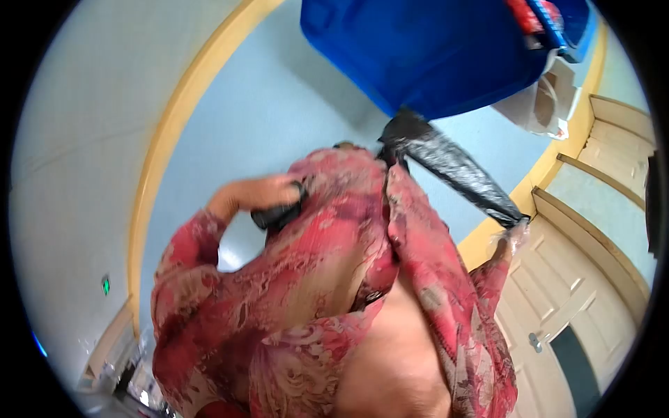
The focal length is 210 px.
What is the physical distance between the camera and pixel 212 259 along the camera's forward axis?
0.961 ft

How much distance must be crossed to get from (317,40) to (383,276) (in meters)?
0.75

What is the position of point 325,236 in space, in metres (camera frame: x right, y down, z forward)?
(-0.011, 0.034, 0.226)

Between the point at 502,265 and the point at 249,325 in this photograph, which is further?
the point at 502,265

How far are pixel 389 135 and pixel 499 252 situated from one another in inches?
14.79

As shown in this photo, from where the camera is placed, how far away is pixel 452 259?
0.796 feet

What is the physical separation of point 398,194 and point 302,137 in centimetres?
89.6

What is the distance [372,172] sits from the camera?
367mm

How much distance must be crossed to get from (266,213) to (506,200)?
1.767 ft

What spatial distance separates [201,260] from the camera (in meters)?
0.28

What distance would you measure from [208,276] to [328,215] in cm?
16.5

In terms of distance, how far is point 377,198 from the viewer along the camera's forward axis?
0.29 m

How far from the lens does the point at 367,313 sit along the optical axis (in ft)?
0.41

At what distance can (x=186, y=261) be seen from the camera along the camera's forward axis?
0.26 metres

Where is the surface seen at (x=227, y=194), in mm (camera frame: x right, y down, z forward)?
(-163, -16, 295)

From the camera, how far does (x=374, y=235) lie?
0.21 m

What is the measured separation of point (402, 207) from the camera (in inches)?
11.16

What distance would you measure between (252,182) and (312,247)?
154mm

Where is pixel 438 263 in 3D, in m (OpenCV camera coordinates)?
(0.115, 0.066, 0.214)

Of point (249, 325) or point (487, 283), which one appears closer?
point (249, 325)
